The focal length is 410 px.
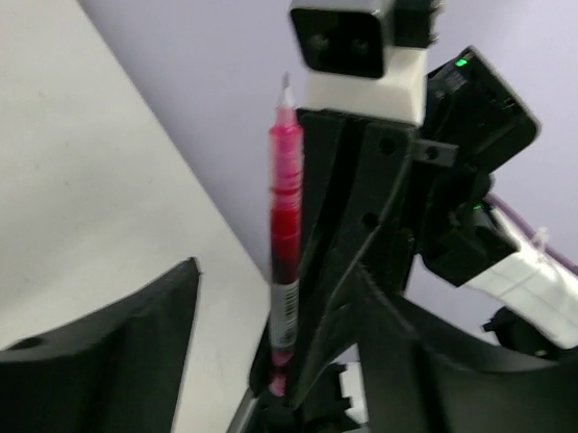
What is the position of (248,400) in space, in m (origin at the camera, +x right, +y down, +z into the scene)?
(-0.059, 0.265, 0.581)

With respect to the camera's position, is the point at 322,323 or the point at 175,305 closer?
the point at 175,305

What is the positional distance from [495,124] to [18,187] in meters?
0.460

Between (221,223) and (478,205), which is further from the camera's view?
(221,223)

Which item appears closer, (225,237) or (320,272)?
(320,272)

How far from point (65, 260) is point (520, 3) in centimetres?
71.1

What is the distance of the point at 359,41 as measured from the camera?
0.173m

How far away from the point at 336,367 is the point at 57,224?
0.382m

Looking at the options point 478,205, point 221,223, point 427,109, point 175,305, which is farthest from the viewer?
point 221,223

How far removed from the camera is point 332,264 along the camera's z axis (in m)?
0.166

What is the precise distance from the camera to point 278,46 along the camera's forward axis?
69.3cm

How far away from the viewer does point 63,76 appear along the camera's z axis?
1.902 ft

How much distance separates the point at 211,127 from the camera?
765 millimetres

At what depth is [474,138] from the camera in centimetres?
23.9

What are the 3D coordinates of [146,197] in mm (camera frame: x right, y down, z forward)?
(-212, -29, 608)

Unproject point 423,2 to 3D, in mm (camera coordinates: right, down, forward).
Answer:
(53, -85, 161)

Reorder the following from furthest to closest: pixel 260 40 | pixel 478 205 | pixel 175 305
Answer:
pixel 260 40 > pixel 478 205 > pixel 175 305

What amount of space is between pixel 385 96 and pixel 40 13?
63.1cm

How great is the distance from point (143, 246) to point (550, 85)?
2.152ft

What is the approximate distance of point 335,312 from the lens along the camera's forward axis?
0.556ft

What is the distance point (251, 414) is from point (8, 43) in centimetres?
58.9

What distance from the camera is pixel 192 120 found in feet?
2.523

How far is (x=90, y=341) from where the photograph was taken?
0.076 metres
